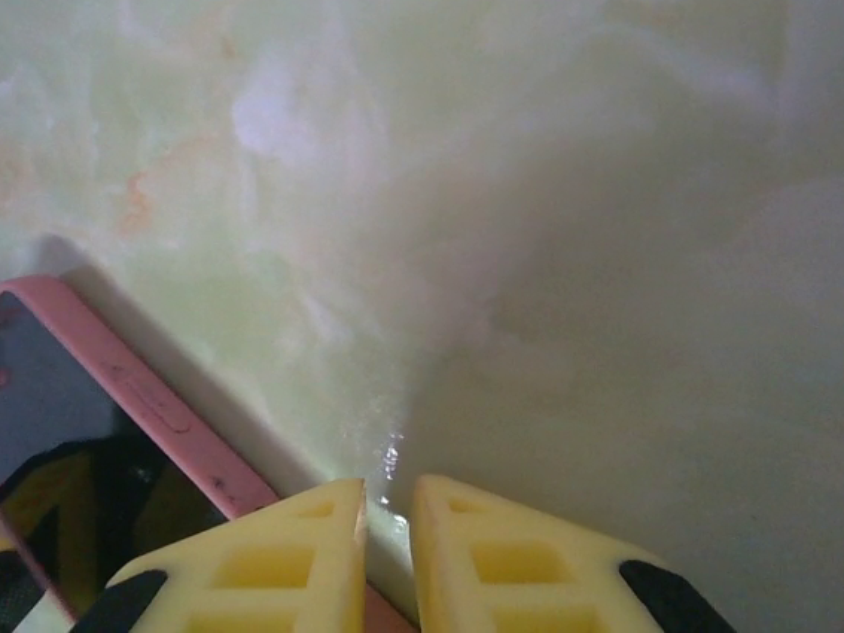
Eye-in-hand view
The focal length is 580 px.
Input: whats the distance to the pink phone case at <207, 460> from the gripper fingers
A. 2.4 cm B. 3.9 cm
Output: B
